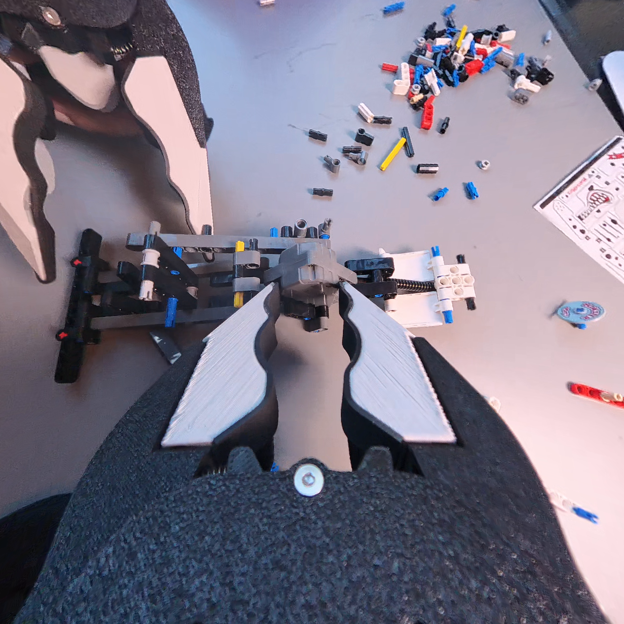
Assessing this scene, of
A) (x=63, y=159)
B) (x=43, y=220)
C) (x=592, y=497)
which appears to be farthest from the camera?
(x=63, y=159)

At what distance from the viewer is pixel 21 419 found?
15.8 centimetres

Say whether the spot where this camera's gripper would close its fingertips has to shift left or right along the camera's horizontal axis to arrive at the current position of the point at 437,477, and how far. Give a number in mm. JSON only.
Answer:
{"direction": "right", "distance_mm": 27}

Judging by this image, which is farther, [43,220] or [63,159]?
[63,159]

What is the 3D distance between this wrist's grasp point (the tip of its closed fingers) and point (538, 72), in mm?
335

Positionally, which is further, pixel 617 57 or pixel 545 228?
pixel 617 57

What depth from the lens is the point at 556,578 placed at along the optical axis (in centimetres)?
4.3

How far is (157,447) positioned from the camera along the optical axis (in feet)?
0.200

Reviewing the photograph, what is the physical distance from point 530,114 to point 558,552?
354 mm

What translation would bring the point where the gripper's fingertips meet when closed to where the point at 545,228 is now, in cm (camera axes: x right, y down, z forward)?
(19.4, -5.5, 6.5)

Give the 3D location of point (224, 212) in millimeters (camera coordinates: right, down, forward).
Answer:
(-69, -78, 206)

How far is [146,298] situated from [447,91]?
325mm

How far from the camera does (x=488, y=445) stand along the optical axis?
0.203 feet

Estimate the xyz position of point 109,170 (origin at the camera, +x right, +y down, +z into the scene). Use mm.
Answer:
(-162, -113, 210)

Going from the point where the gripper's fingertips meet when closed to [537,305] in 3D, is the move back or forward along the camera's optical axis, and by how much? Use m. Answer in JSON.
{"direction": "forward", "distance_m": 0.045}

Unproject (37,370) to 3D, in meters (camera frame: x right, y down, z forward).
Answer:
(-0.174, 0.037, 0.166)

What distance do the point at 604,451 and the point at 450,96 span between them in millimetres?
316

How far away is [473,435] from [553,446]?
169mm

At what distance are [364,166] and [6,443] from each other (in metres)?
0.311

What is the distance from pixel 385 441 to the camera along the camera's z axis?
0.065 metres

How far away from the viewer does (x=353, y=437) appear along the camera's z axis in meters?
0.076

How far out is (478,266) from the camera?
205 millimetres

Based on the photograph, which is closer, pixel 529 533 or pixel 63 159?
pixel 529 533

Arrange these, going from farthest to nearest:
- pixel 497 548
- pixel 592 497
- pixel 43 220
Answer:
pixel 592 497
pixel 43 220
pixel 497 548

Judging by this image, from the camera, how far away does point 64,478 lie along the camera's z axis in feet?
0.496

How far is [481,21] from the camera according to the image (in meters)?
0.288

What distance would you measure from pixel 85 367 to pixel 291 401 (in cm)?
13.4
